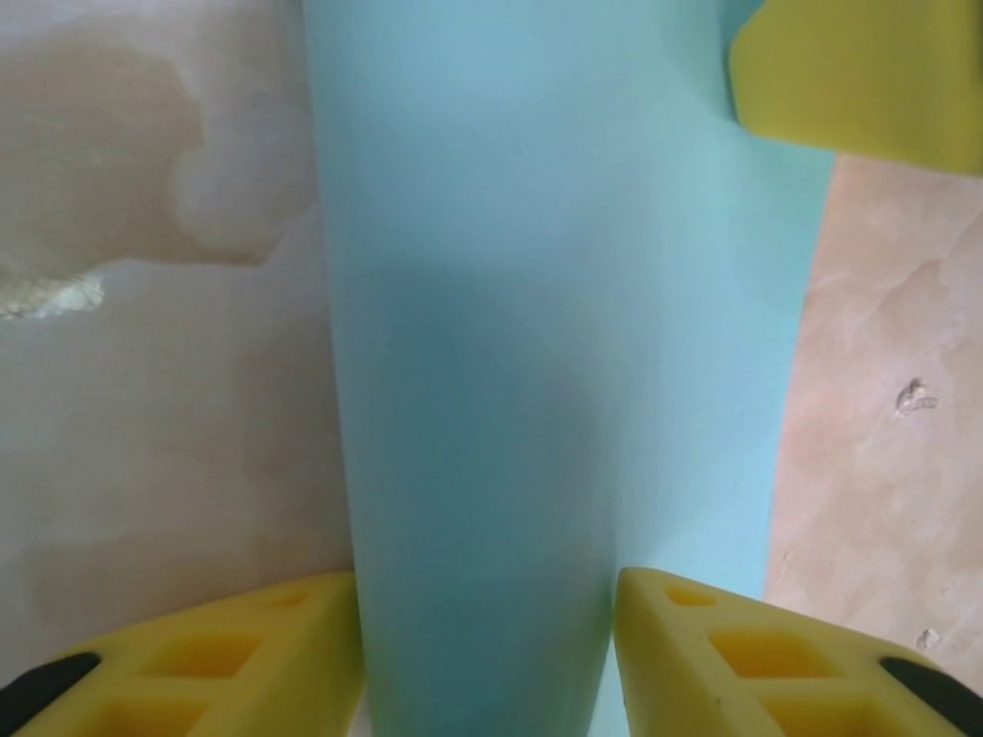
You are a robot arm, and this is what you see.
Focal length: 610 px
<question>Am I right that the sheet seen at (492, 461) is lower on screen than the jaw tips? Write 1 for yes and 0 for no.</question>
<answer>0</answer>
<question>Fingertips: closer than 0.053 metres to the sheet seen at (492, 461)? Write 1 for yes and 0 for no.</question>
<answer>1</answer>
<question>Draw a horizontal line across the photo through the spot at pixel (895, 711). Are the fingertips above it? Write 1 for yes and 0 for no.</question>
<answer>1</answer>
